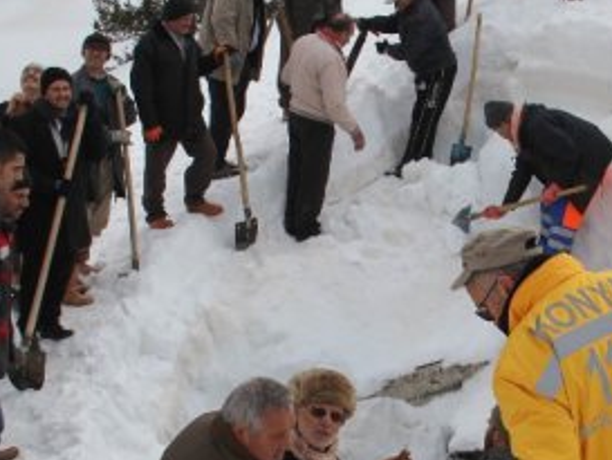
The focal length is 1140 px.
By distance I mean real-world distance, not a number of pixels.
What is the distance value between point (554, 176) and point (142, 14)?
41.6 ft

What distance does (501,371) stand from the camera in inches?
110

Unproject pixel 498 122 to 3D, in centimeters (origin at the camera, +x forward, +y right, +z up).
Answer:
(673, 113, 63)

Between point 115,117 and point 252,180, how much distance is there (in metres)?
1.50

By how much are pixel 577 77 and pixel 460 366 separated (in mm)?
2651

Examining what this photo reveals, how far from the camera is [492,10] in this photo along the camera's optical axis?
9.74 meters

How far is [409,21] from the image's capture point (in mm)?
8491

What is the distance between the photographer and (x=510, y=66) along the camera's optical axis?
931 centimetres

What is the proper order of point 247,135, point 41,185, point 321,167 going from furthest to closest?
point 247,135, point 321,167, point 41,185

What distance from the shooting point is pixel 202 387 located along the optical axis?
297 inches

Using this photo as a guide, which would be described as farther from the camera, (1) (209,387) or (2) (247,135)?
(2) (247,135)

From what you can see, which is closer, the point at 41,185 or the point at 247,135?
the point at 41,185

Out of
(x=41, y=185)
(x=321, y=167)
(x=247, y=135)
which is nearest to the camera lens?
(x=41, y=185)

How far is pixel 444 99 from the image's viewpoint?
9018mm

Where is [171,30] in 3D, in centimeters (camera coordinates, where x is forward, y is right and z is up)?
(775, -86, 129)

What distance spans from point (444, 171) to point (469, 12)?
1926mm

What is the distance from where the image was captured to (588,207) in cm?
706

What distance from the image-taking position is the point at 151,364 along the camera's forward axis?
23.6ft

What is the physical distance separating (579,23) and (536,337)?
6.54m

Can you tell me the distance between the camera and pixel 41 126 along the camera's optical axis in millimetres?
6772

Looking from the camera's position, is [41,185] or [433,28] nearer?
[41,185]

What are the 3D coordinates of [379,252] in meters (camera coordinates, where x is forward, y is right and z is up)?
(8.52, 0.55, -0.17)

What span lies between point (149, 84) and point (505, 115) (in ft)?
8.08
